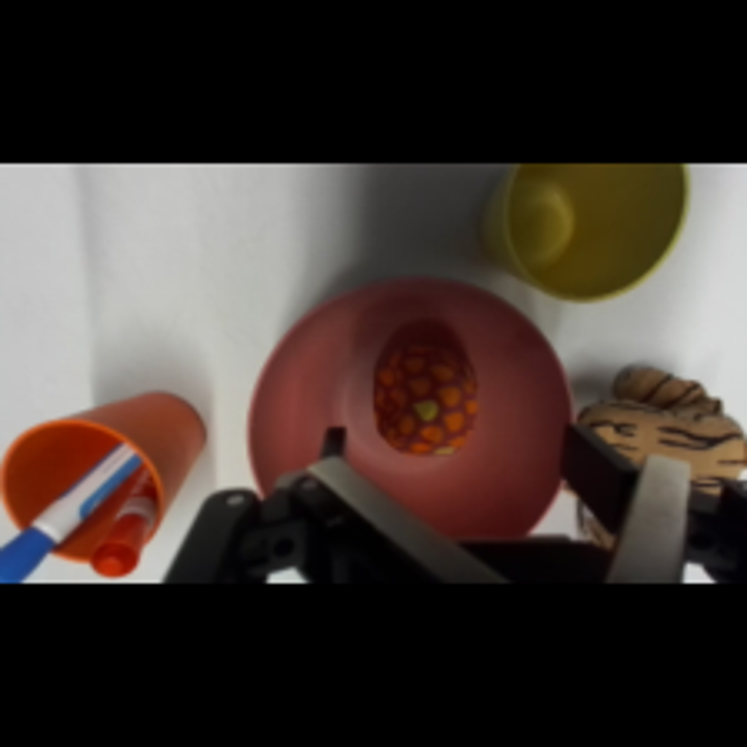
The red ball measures 5.7 cm across.
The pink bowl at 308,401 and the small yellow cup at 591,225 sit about 19.5 cm from each other.
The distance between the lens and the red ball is 22.2 cm.
